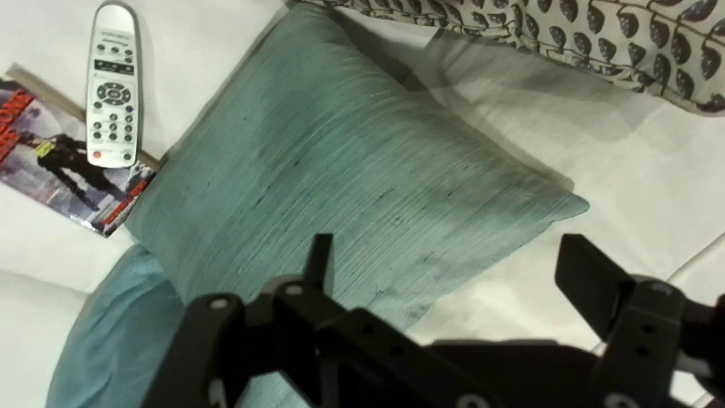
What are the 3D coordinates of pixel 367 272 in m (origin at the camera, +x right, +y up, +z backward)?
(0.001, -0.053, -0.327)

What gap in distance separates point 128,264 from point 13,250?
0.421 feet

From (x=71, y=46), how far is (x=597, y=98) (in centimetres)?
51.1

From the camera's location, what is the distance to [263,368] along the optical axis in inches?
4.57

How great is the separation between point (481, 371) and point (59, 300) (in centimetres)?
64.1

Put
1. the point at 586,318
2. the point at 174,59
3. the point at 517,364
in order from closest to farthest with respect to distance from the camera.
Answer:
the point at 517,364 < the point at 586,318 < the point at 174,59

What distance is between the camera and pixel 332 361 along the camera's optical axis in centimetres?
9.4

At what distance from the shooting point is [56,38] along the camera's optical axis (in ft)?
1.381

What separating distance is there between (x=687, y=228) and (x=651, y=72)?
13.1 centimetres

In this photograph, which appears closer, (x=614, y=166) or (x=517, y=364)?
(x=517, y=364)

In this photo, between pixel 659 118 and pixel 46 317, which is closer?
pixel 659 118

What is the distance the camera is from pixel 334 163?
0.348 m

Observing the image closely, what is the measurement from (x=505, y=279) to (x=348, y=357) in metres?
0.321

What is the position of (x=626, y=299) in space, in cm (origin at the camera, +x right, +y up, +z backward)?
(7.2, -2.6, -11.6)

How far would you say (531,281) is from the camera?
0.373 meters

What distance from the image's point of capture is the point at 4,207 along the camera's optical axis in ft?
1.575

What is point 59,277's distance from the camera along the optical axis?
53.9cm

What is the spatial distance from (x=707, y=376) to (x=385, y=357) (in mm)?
96

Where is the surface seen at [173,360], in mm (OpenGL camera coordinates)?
(-41, -33, -88)

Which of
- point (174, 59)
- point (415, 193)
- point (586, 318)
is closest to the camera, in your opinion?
point (586, 318)

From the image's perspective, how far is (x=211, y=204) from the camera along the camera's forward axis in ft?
1.305

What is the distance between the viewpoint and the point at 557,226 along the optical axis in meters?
0.369

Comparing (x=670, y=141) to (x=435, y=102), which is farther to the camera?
(x=435, y=102)
